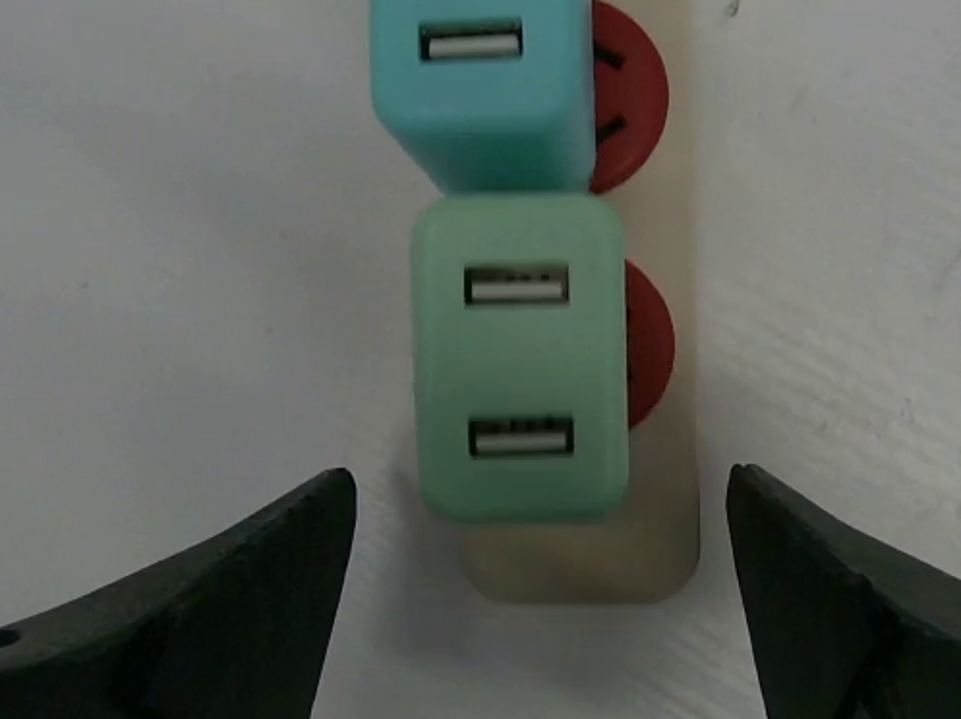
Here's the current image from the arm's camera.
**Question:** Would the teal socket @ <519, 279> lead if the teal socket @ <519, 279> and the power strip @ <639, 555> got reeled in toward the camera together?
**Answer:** yes

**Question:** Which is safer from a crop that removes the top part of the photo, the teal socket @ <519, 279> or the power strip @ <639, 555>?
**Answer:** the power strip

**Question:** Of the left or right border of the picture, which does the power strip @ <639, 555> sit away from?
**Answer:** left

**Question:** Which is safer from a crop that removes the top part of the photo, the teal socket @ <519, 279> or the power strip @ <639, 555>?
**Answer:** the power strip

